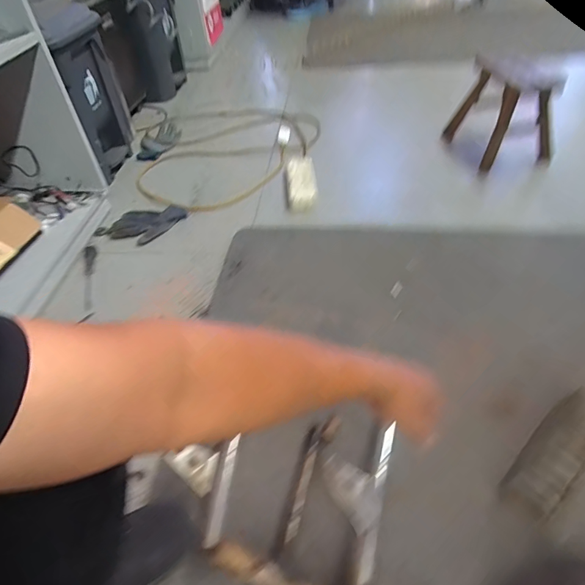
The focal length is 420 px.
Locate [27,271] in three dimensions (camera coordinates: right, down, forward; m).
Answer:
(-0.663, -0.053, 1.046)

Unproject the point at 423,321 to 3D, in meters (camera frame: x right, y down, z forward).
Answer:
(0.272, 0.060, 0.869)

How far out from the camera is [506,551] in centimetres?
57.1

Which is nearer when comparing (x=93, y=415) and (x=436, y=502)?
(x=93, y=415)

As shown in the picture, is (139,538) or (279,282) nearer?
(139,538)

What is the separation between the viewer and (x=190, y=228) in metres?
1.195

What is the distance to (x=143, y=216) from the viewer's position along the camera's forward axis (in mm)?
1201

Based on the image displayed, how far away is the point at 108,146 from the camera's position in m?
1.397

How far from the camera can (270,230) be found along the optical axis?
44.65 inches

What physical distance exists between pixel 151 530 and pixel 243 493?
15.7 cm

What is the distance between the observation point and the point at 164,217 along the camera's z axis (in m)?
1.199

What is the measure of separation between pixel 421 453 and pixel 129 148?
1359 mm

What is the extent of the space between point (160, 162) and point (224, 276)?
0.708m

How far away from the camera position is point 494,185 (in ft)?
4.353

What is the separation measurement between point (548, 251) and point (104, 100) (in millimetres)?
1377

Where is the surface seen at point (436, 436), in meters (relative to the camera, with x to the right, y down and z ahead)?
(0.240, 0.241, 0.698)

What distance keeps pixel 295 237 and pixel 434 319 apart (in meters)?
0.418

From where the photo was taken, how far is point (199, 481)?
647 millimetres

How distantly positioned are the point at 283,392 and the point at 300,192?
962 millimetres

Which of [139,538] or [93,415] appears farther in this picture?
[139,538]

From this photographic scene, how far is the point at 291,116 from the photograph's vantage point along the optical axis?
66.90 inches

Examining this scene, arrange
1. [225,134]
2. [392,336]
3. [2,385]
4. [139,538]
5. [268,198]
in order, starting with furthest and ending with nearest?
[225,134], [268,198], [392,336], [139,538], [2,385]

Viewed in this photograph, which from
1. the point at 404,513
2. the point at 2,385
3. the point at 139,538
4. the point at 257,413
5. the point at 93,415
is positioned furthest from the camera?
the point at 404,513
